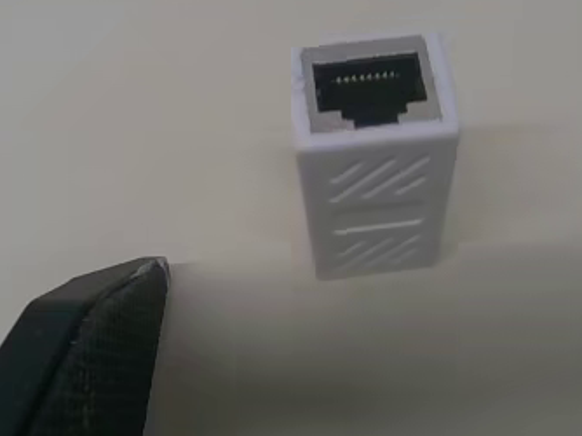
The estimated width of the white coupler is two centimetres.
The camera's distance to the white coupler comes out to nine centimetres.
